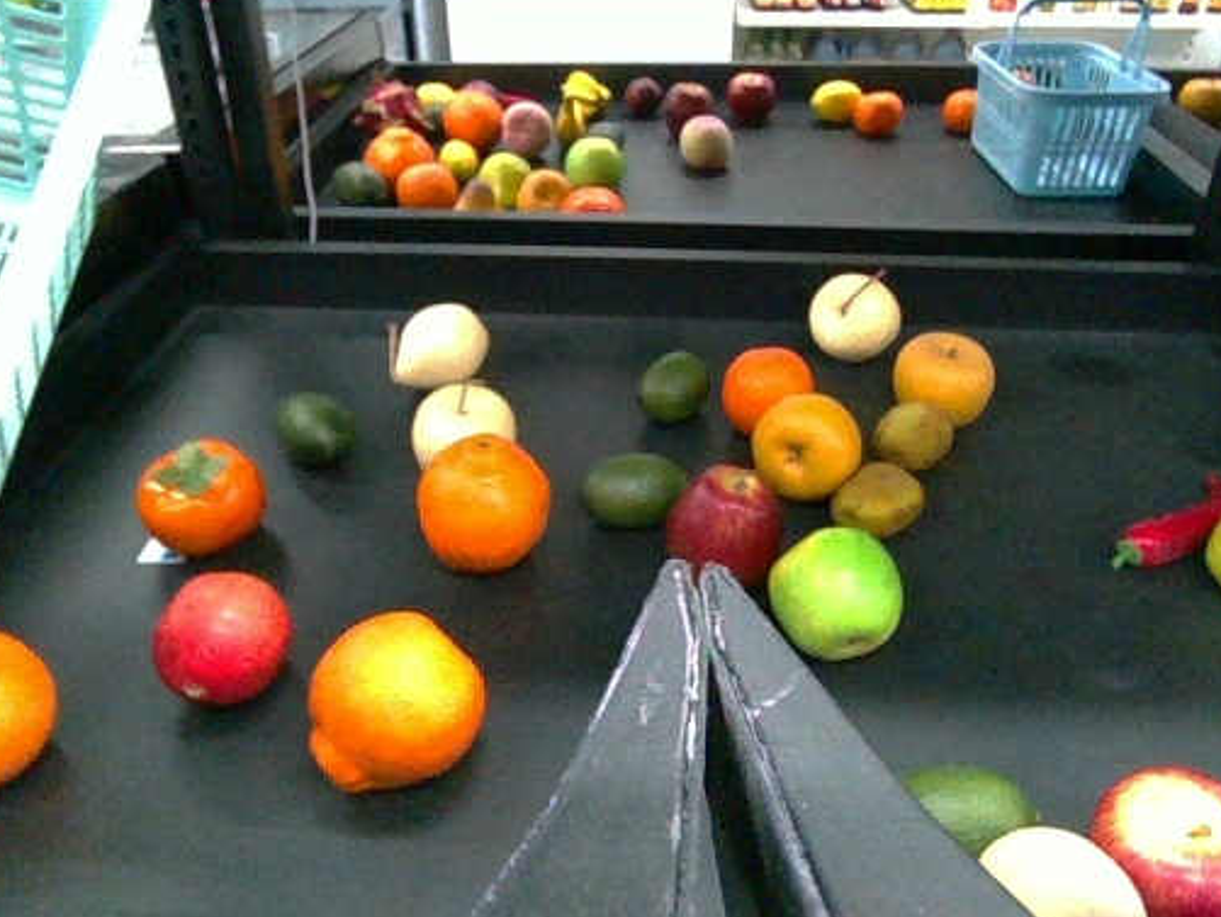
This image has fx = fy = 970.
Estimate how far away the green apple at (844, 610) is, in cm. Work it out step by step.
Physical size ≈ 8.1 cm
Edge pixels: (807, 535), (866, 653)
Apparent size = √((866 - 807)² + (653 - 535)²) = 132 px
Distance from the camera = focal length · physical size / apparent size = 970 · 8.1 / 132 = 59.5 cm
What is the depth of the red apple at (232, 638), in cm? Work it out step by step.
Physical size ≈ 7.8 cm
Edge pixels: (154, 638), (290, 638)
Apparent size = 290 - 154 = 136 px
Distance from the camera = focal length · physical size / apparent size = 970 · 7.8 / 136 = 55.6 cm
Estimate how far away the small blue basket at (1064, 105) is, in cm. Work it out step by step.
Physical size ≈ 27.5 cm
Edge pixels: (978, 94), (1168, 94)
Apparent size = 1168 - 978 = 190 px
Distance from the camera = focal length · physical size / apparent size = 970 · 27.5 / 190 = 140.4 cm
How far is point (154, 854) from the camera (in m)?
0.524
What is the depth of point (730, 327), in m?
1.028
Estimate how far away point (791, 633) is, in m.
0.624
